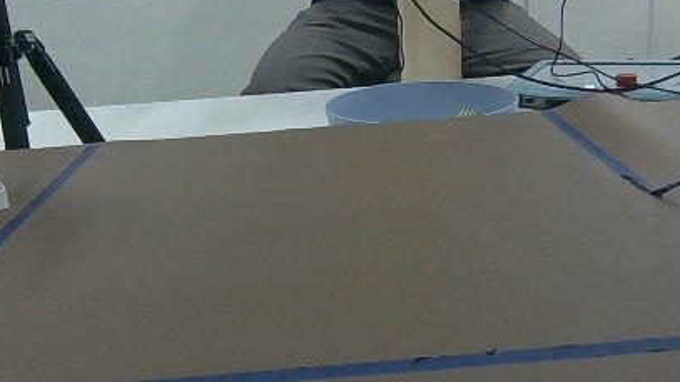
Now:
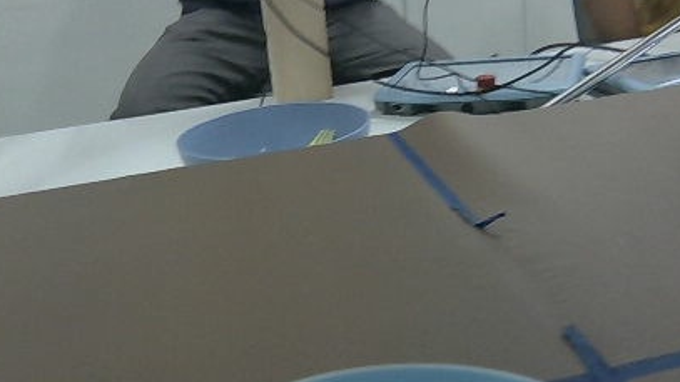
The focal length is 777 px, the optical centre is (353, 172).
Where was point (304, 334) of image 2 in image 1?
[489, 268]
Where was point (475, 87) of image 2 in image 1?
[615, 85]
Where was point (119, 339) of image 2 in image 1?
[305, 258]
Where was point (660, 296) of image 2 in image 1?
out of view
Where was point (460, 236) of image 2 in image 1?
[635, 200]
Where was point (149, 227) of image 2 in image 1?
[315, 172]
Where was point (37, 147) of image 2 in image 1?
[174, 114]
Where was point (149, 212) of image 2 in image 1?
[312, 160]
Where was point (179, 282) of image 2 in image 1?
[354, 218]
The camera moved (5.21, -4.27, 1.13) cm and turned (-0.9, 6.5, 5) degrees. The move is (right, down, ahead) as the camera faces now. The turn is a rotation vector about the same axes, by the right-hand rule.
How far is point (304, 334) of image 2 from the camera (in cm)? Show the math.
In image 1: (489, 268)
Lens distortion: small
Corrected for the turn = (489, 268) rotated by (0.9, -6.5, -5) degrees = (407, 246)
Disparity in x = 407 - 304 = 103 px
Pixels from centre = 407 - 353 = 54 px
Depth = (focal length * move right - pixels from centre * move ahead) / disparity = (777 * 5.21 - 54 * 1.13) / 103 = (4048.17 - 61.02) / 103 = 3987.15 / 103 = 38.7 cm
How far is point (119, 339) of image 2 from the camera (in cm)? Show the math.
In image 1: (305, 258)
Lens distortion: small
Corrected for the turn = (305, 258) rotated by (0.9, -6.5, -5) degrees = (223, 254)
Disparity in x = 223 - 119 = 104 px
Pixels from centre = 223 - 353 = -130 px
Depth = (focal length * move right - pixels from centre * move ahead) / disparity = (777 * 5.21 - (-130) * 1.13) / 104 = (4048.17 - (-146.9)) / 104 = 4195.07 / 104 = 40.3 cm
